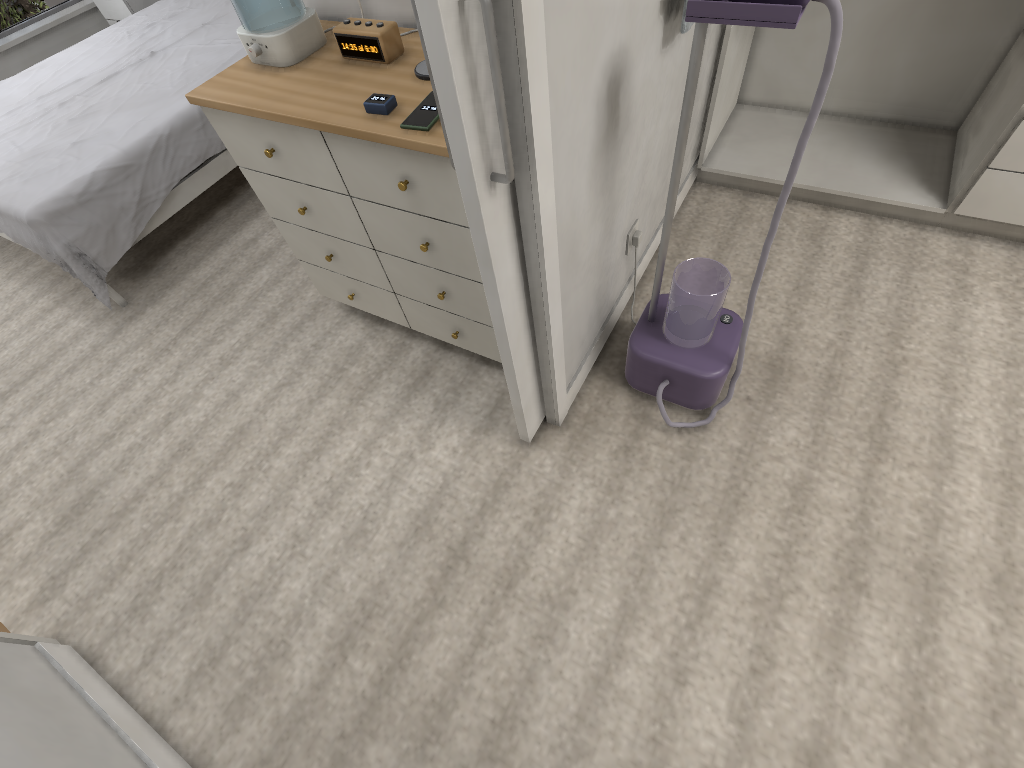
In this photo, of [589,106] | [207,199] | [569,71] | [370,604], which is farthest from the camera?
[207,199]

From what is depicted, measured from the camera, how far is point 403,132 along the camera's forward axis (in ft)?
3.315

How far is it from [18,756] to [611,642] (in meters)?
1.195

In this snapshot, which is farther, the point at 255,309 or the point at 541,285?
the point at 255,309

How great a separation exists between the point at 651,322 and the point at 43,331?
2.576 meters

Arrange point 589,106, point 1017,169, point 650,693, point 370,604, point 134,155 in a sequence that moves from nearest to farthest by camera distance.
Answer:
1. point 589,106
2. point 650,693
3. point 370,604
4. point 1017,169
5. point 134,155

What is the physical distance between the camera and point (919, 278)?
168.6 cm

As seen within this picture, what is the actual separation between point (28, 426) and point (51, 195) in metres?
0.886

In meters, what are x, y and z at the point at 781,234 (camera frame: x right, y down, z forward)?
(1.056, -0.586, 1.888)

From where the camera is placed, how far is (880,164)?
1.894 meters

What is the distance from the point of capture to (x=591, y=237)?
1212 millimetres

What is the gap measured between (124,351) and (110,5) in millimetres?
2765

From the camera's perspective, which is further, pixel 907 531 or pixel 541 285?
pixel 907 531

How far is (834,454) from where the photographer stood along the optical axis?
1.377 meters

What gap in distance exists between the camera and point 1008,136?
1.487 meters

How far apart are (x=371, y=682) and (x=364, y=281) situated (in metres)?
1.170

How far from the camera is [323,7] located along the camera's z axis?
4.677 ft

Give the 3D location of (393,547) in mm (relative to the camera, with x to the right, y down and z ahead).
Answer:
(-341, 471, 1387)

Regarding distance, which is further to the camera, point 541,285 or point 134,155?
point 134,155

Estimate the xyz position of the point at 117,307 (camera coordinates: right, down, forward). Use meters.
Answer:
(-1.762, -0.342, 2.152)

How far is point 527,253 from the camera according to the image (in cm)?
97.5

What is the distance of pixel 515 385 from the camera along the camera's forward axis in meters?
1.241

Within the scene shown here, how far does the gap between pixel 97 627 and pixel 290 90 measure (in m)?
1.560
